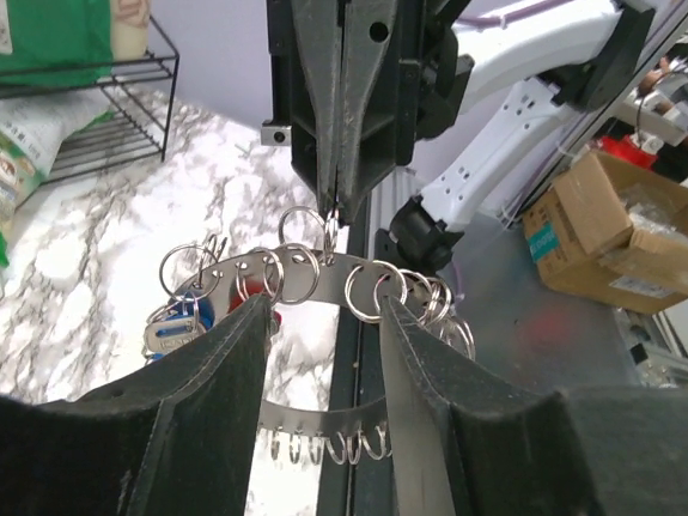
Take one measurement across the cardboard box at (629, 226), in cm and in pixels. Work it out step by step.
Physical size ~ 24.8 cm
Edges: (609, 303), (644, 171)
Size in the image = sqrt((644 - 609)**2 + (303 - 171)**2) = 137 px
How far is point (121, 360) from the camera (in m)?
0.473
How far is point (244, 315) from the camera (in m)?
0.121
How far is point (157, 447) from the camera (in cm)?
5.8
